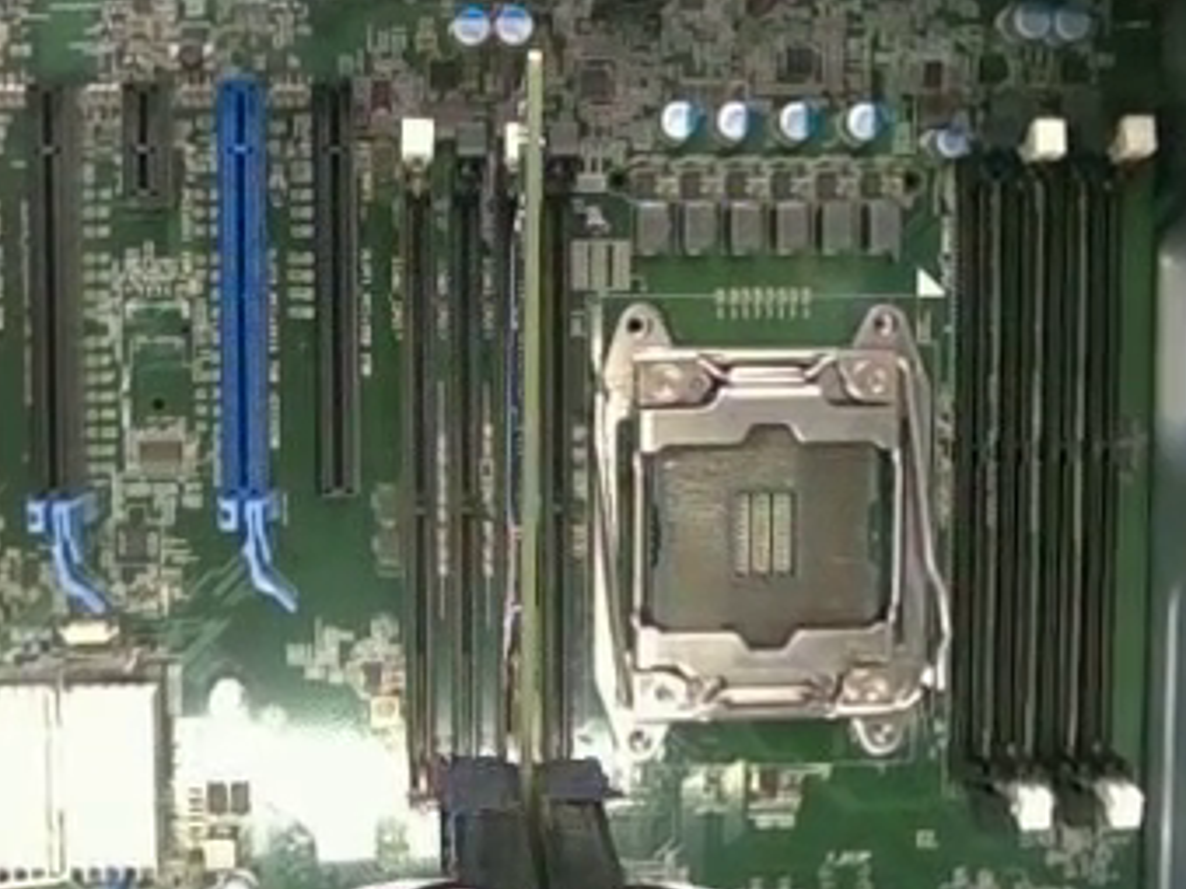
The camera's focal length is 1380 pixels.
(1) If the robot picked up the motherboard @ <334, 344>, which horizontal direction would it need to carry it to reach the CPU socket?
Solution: Right.
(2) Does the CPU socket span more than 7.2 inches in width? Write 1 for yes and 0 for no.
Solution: 0
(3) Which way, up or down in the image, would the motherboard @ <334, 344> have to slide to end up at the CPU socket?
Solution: Down.
